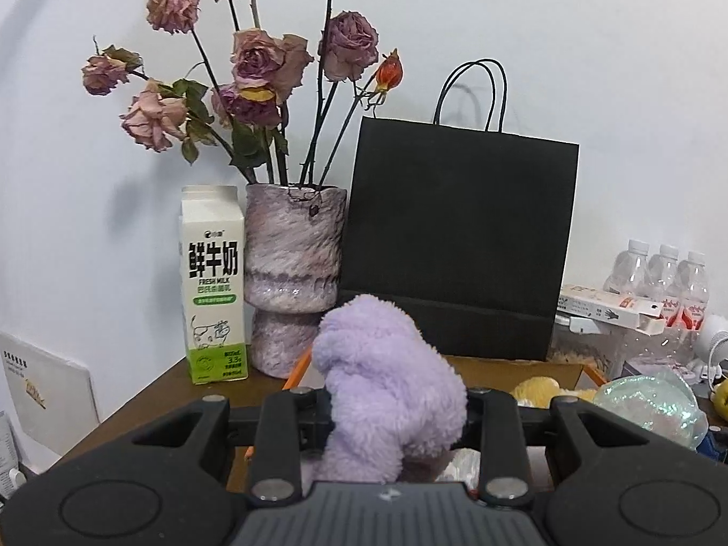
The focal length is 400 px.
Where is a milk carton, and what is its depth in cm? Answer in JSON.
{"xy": [214, 287], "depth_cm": 42.6}
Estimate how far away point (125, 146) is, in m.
0.56
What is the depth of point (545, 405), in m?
0.30
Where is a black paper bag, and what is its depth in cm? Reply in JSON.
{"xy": [463, 239], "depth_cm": 44.0}
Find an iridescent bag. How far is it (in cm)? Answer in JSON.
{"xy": [650, 405], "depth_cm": 14.6}
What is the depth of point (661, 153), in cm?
49.8
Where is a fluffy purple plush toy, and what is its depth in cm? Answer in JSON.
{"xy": [388, 389], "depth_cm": 9.8}
